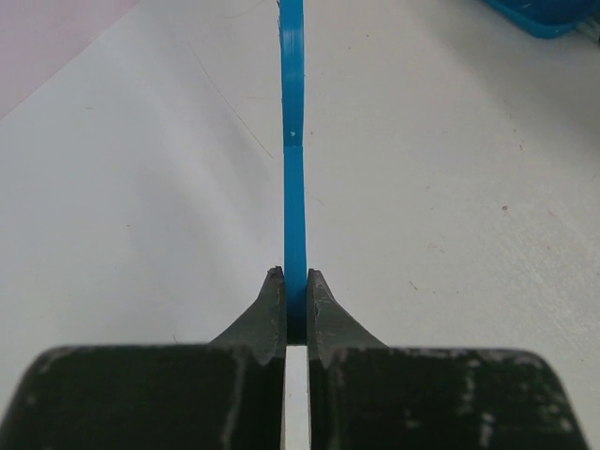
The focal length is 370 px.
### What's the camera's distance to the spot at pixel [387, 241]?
In this image, the depth of the spot at pixel [387, 241] is roughly 339 mm.

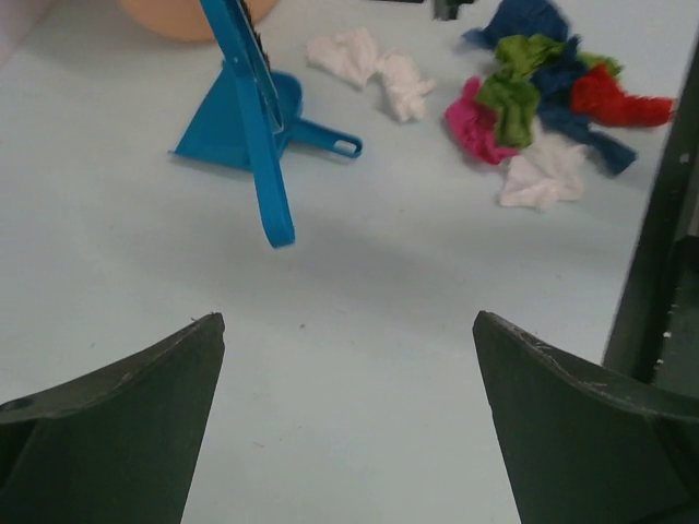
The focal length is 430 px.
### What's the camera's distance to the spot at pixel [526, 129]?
In this image, the depth of the spot at pixel [526, 129] is roughly 399 mm.

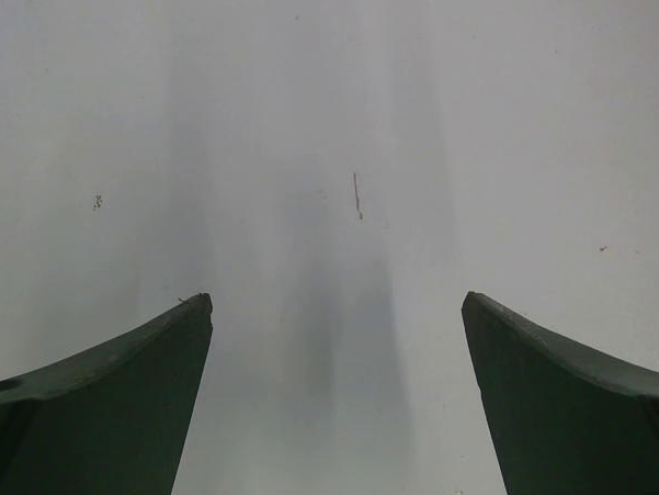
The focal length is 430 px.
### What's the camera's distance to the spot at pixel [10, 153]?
In this image, the depth of the spot at pixel [10, 153] is roughly 253 mm.

